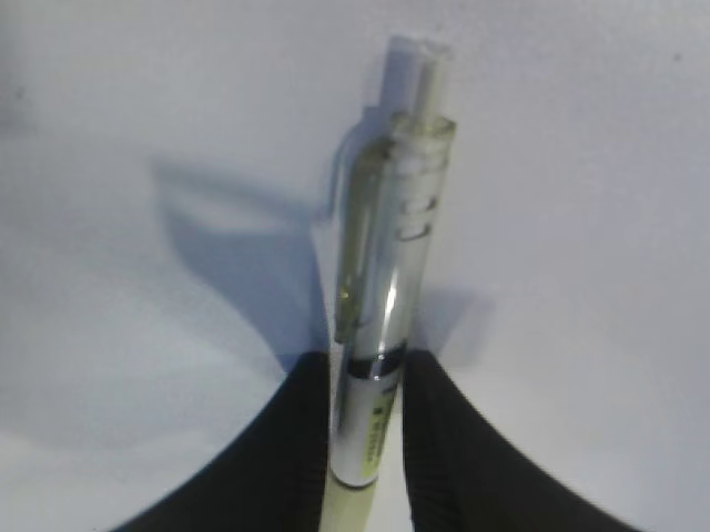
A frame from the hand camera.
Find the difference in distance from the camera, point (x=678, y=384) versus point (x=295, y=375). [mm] 23 millimeters
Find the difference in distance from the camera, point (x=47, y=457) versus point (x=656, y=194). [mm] 25 millimeters
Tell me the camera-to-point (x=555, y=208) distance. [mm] 101 millimeters
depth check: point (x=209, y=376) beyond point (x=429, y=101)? Yes
